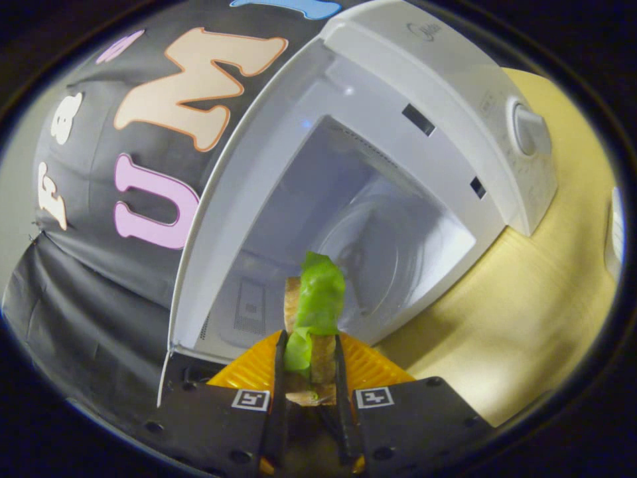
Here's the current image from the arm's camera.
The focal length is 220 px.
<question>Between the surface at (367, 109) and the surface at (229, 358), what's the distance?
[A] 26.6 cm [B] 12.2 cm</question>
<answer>A</answer>
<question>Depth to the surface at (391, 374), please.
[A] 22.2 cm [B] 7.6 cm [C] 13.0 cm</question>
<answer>B</answer>
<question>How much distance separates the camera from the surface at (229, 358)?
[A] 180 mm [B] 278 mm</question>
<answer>A</answer>
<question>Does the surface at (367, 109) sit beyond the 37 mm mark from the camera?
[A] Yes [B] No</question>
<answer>A</answer>
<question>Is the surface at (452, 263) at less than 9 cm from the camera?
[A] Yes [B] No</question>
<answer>B</answer>
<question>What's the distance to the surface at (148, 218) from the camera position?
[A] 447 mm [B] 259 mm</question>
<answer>A</answer>
